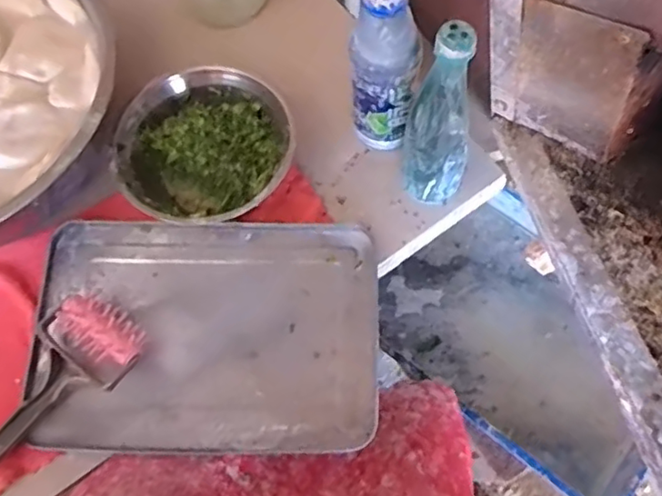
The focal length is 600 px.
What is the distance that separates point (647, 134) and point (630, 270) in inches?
5.27

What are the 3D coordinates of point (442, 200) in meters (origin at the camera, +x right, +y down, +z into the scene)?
(0.123, -0.052, 0.649)

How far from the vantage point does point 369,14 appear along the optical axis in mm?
520

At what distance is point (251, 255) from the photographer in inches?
25.35

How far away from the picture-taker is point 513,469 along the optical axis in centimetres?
81.5

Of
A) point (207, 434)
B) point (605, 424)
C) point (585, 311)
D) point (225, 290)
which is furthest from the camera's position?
point (605, 424)

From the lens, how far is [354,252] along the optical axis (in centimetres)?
63.5

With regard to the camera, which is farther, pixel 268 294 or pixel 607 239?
pixel 268 294

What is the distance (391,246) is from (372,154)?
4.58 inches

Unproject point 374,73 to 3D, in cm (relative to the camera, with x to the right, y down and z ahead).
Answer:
(4.1, -16.6, 56.4)

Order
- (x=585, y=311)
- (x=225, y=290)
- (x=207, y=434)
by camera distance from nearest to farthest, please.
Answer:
(x=585, y=311) < (x=207, y=434) < (x=225, y=290)

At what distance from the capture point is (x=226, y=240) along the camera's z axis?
25.64 inches

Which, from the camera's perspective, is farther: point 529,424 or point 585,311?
point 529,424

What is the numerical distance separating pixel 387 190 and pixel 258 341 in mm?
216

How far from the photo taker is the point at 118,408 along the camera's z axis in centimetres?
58.7

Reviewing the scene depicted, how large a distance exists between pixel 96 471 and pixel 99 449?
0.067 ft

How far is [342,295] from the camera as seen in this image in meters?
0.614

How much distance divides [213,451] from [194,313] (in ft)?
0.458

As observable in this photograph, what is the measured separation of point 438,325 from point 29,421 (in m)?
0.546

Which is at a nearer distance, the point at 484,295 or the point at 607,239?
the point at 607,239

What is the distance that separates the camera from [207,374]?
23.39 inches

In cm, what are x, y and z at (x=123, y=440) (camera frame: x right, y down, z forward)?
(-19.6, 18.2, 57.3)

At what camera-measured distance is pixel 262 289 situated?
623 mm
